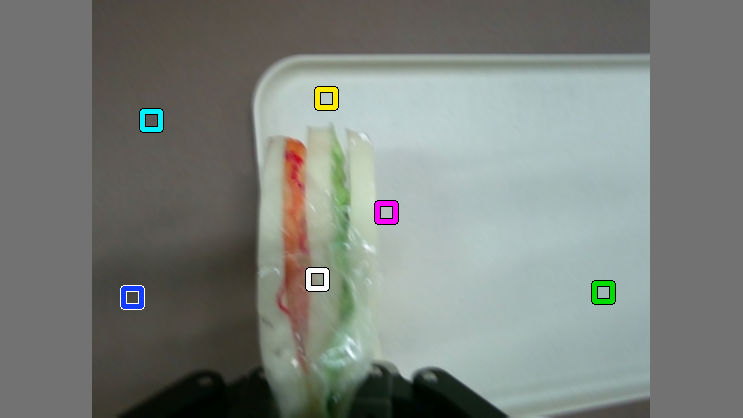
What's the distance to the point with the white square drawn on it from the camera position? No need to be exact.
I'd estimate 11 cm.

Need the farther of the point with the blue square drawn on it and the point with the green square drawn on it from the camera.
The point with the green square drawn on it, it's more distant.

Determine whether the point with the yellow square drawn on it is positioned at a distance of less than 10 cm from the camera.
No.

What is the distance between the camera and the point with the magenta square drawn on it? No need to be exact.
24 cm.

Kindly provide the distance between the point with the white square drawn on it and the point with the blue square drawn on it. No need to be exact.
roughly 18 cm

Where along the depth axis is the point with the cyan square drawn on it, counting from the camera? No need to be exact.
Depth: 22 cm.

